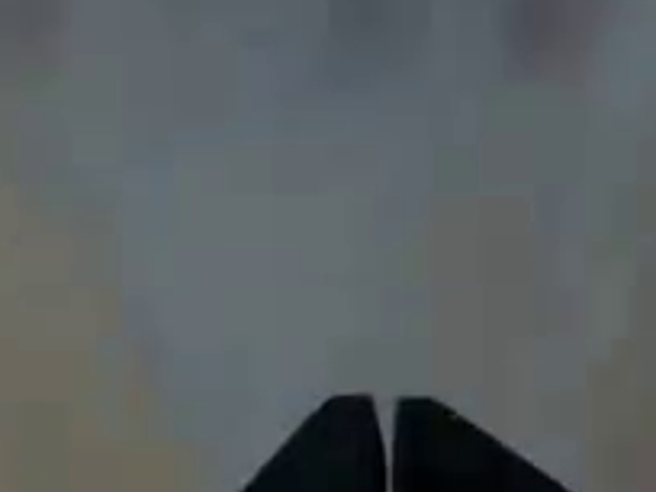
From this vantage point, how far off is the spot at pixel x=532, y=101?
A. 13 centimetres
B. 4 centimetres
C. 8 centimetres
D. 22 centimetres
D. 22 centimetres
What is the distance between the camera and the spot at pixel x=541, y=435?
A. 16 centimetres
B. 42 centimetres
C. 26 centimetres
C. 26 centimetres
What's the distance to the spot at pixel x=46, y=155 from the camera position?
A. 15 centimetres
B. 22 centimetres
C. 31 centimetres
B. 22 centimetres
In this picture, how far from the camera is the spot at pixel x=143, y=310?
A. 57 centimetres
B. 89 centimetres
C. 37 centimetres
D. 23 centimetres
D. 23 centimetres
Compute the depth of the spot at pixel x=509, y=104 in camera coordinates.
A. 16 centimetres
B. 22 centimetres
B. 22 centimetres
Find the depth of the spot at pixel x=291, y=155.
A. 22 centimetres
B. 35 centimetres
A. 22 centimetres
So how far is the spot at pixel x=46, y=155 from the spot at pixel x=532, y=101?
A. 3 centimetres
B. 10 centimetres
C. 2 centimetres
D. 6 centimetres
B. 10 centimetres
